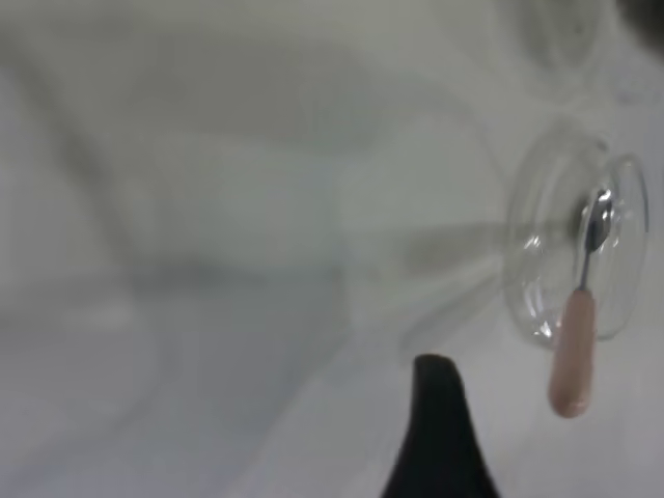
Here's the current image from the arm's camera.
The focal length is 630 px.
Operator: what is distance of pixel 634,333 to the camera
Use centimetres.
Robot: about 35.7 cm
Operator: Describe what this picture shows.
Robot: A blurry view of a pale surface shows a small metal spoon with a pink handle leaning in a clear container on the right, with a dark gripper finger at the bottom edge.
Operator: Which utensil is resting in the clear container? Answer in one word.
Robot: Spoon
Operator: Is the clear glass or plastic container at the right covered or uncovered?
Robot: It is uncovered.
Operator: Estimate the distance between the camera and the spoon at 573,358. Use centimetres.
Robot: about 19.1 cm
